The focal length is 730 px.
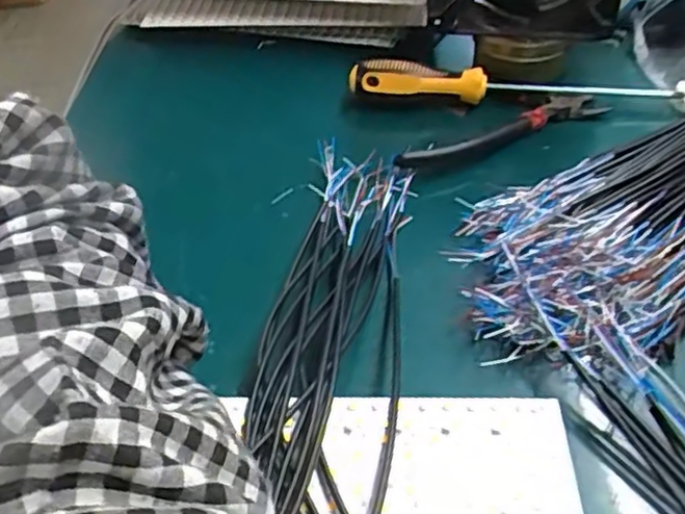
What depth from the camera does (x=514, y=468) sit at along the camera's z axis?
10.19 inches

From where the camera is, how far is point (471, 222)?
0.39 meters

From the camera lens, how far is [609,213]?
1.157 ft

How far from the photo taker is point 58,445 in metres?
0.16

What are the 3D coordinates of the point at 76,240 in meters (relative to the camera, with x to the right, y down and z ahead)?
(-0.090, -0.005, 0.245)

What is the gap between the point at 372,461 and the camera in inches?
10.37

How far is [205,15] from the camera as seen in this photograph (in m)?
0.56

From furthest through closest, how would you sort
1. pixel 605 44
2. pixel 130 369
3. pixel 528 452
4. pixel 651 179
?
pixel 605 44 > pixel 651 179 > pixel 528 452 > pixel 130 369

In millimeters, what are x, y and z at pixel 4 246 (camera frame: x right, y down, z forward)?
(-109, -4, 232)

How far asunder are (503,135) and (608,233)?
12.3cm

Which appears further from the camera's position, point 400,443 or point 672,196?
point 672,196

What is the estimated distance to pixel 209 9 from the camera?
0.56 metres

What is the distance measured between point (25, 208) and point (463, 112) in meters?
0.31

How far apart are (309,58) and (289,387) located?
0.33 meters

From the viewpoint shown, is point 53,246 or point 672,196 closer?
point 53,246

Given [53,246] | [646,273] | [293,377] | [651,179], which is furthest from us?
[651,179]

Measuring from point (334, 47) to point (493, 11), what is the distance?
125 millimetres

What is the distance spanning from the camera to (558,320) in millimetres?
325

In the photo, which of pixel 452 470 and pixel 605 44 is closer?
pixel 452 470

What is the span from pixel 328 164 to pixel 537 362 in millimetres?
166

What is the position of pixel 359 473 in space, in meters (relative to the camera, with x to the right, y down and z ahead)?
(0.006, 0.077, 0.259)

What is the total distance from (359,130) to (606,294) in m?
0.22

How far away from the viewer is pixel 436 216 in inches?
15.89
